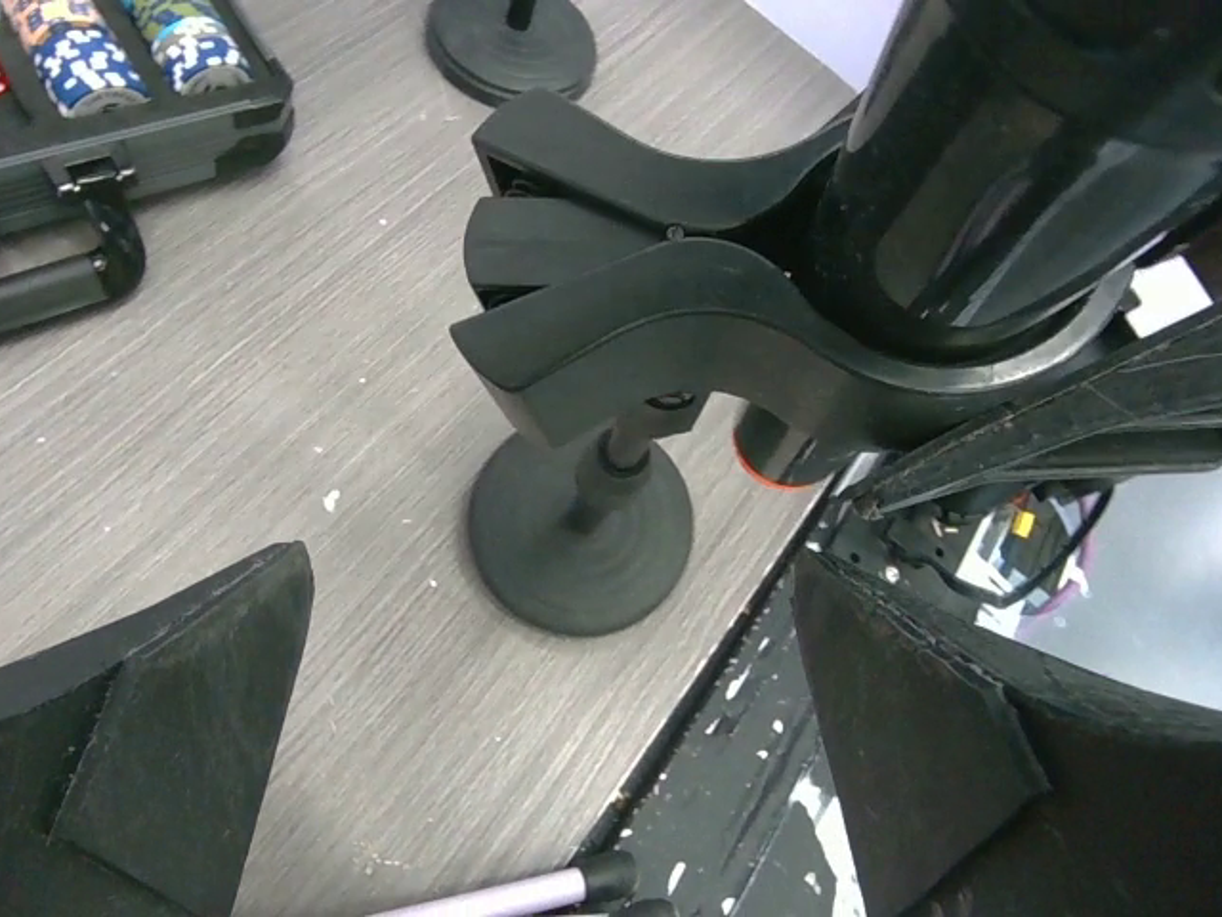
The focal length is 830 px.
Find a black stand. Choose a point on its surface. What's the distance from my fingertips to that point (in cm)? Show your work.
Where the fingertips would meet: pixel (545, 562), depth ≈ 14.9 cm
Black stand: pixel (510, 46), depth ≈ 52.9 cm
Ahead = object depth − fingertip depth = 52.9 − 14.9 = 38.0 cm
Right of the fingertips ≈ -3.0 cm
Down from the fingertips ≈ -28.5 cm
Distance = √(ahead² + right² + down²) = √(38.0² + (-3.0)² + (-28.5)²) = 47.6 cm
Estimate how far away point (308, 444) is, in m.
0.405
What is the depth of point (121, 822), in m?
0.085
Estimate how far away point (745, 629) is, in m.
0.432
